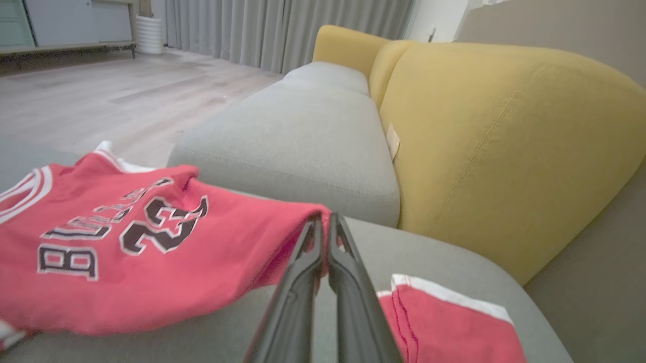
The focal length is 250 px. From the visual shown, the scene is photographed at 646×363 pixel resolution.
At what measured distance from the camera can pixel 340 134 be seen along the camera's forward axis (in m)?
0.74

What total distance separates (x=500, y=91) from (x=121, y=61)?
3.09m

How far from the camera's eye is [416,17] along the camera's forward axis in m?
2.51

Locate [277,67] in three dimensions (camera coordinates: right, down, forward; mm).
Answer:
(-634, -1841, 3387)

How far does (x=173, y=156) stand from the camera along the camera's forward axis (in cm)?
55.8

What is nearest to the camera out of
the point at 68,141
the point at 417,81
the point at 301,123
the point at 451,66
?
the point at 451,66

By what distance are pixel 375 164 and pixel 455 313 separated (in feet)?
1.54

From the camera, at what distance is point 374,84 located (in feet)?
5.55

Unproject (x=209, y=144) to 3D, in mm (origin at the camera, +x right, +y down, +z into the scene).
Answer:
(-258, -129, 559)

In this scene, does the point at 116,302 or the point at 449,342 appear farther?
the point at 449,342

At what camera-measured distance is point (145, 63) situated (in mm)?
2394

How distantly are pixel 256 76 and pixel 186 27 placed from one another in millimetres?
1360

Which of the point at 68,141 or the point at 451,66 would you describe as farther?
the point at 68,141

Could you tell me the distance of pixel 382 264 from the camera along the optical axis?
32.0 centimetres

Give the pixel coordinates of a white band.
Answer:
(458, 295)

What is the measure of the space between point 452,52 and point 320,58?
222.8cm

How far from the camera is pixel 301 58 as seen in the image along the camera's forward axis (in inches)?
130.65

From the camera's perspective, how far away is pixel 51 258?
0.655ft
